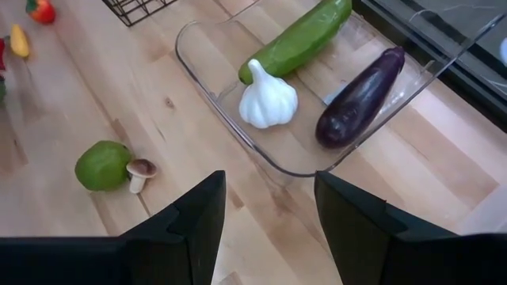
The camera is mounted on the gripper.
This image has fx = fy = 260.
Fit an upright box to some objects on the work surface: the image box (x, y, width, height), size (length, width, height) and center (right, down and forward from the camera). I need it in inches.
green lime: [74, 141, 58, 50]; [2.0, 1.6, 1.5]; [-5.8, 1.1, 10.5] in
brown mushroom: [126, 159, 32, 35]; [1.4, 1.0, 0.9]; [-4.7, 1.4, 10.6] in

